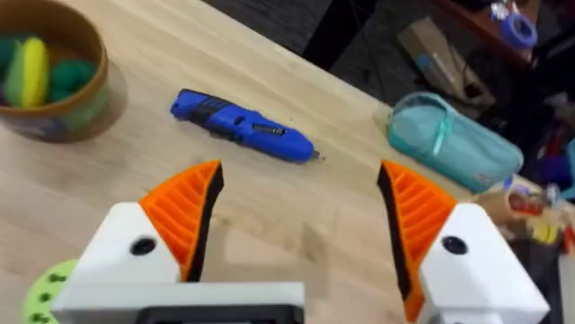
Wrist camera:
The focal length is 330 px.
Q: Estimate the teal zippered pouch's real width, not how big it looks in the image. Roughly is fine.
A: 11 cm.
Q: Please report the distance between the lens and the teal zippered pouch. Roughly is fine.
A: 59 cm.
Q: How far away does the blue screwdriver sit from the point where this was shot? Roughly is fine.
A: 48 cm.
